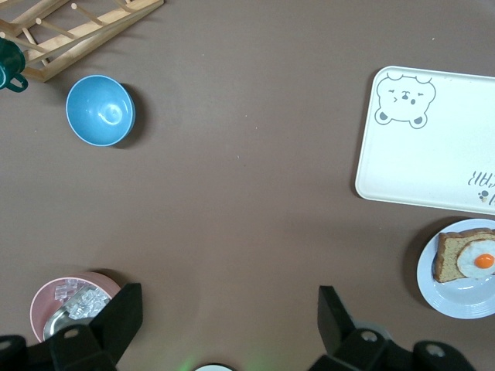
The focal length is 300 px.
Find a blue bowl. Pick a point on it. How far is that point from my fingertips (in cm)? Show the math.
Where the fingertips would meet: pixel (231, 302), depth: about 16.4 cm
Blue bowl: pixel (100, 110), depth: about 61.3 cm
Forward = object depth - fingertip depth = 61.3 - 16.4 = 44.9 cm
Right of the fingertips: about -29.6 cm
Down from the fingertips: about -22.4 cm
Total distance = sqrt(forward^2 + right^2 + down^2) = sqrt(44.9^2 + (-29.6)^2 + (-22.4)^2) = 58.3 cm
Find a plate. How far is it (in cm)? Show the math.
Pixel: (427, 156)
Edge pixels: (424, 206), (439, 71)
Apparent size = sqrt((439 - 424)^2 + (206 - 71)^2) = 136 px
Actual size: about 26.8 cm
Distance from the camera = focal length * actual size / apparent size = 300 * 26.8 / 136 = 59.1 cm
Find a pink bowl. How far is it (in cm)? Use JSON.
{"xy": [45, 305], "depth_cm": 66.3}
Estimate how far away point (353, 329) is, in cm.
11.4
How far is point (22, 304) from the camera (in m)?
0.72
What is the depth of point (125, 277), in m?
0.69
